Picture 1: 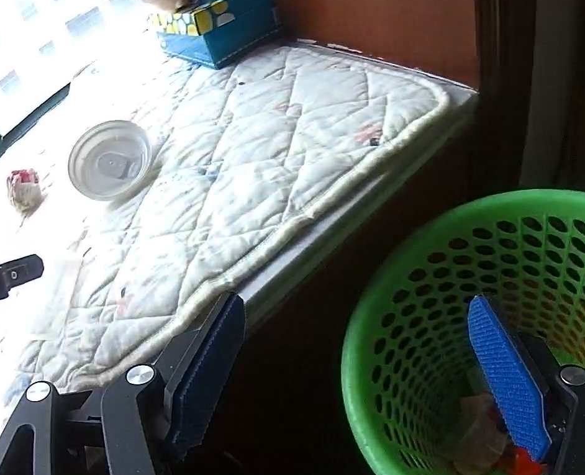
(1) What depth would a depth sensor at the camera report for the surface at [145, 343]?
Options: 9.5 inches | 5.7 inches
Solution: 9.5 inches
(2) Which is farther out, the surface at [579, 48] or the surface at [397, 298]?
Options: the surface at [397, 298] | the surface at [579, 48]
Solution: the surface at [579, 48]
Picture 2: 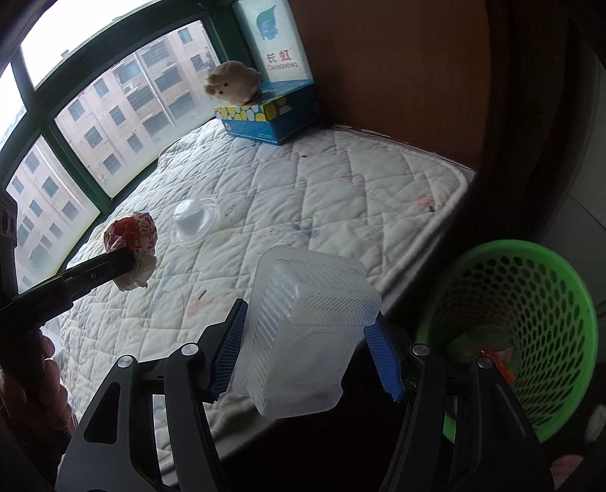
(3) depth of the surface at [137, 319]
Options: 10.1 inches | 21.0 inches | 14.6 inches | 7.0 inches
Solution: 10.1 inches
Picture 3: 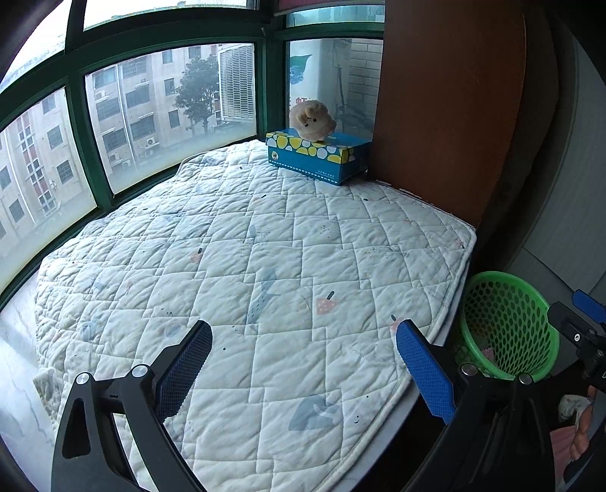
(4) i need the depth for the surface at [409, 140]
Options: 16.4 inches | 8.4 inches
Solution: 16.4 inches
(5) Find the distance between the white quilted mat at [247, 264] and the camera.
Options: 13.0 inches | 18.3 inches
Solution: 13.0 inches
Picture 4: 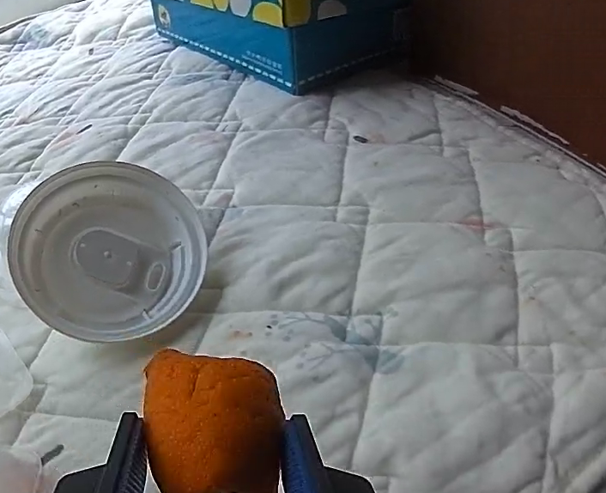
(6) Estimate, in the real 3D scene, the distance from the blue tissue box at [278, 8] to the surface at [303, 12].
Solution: 0.7 inches
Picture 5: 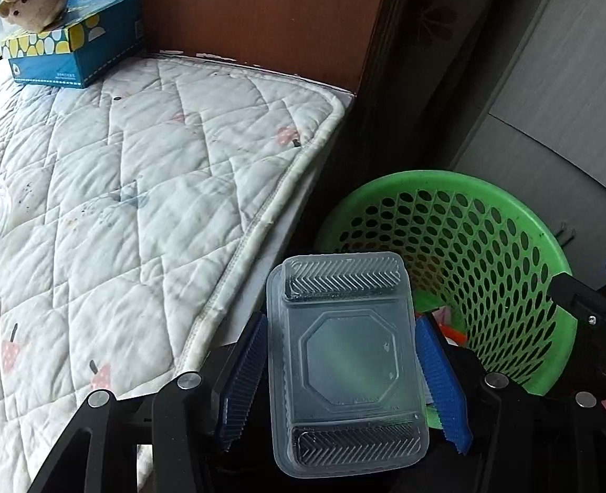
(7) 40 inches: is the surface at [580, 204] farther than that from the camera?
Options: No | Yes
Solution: No
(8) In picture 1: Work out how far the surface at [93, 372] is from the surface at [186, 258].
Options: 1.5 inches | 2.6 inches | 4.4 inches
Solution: 4.4 inches
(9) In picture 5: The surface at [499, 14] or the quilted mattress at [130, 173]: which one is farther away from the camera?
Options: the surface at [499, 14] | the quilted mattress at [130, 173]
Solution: the surface at [499, 14]
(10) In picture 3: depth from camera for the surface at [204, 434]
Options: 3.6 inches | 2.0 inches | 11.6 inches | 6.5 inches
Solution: 6.5 inches
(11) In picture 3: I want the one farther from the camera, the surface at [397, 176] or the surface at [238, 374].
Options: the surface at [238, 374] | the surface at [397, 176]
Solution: the surface at [397, 176]
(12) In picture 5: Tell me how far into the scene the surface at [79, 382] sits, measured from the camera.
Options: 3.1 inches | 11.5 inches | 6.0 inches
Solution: 6.0 inches
